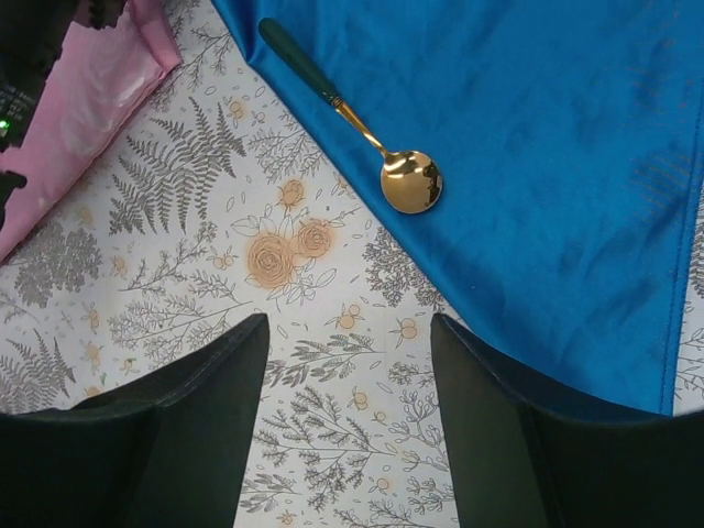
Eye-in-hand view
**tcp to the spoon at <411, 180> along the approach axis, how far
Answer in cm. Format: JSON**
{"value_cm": 15.0}

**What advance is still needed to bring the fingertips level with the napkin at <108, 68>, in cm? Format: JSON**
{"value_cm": 26.5}

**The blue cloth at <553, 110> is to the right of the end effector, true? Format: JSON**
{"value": true}

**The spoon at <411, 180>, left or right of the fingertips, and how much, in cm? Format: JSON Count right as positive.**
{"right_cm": 4.0}

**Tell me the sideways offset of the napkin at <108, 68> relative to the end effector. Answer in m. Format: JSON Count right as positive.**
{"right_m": -0.198}

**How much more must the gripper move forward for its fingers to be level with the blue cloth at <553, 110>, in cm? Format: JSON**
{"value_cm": 16.9}

